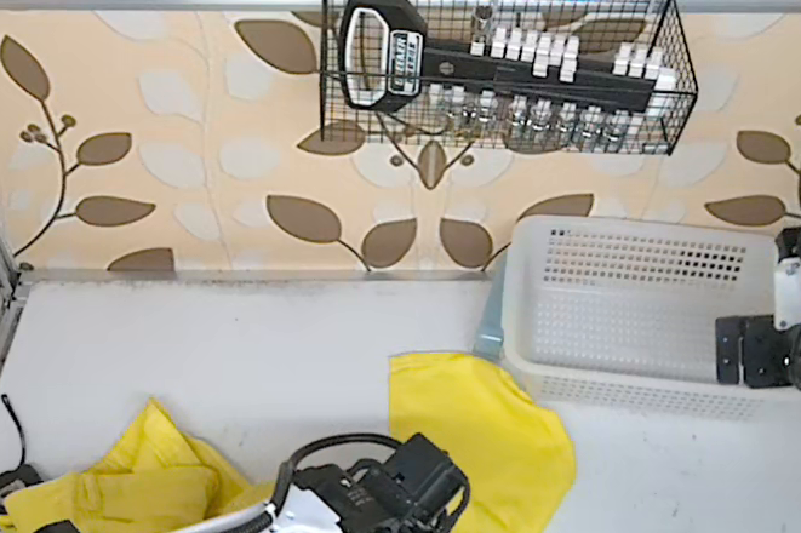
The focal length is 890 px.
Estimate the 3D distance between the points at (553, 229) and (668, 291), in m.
0.17
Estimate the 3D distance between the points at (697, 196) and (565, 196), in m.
0.17
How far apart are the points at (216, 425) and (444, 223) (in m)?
0.41
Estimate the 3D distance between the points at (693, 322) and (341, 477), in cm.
69.5
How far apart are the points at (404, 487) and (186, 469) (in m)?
0.37
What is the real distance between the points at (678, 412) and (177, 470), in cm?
58.1
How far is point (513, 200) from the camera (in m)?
1.17
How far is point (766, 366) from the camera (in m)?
0.83
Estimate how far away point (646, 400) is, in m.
1.04
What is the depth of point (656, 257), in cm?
116.5
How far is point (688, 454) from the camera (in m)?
1.05
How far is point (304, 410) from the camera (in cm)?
109.6
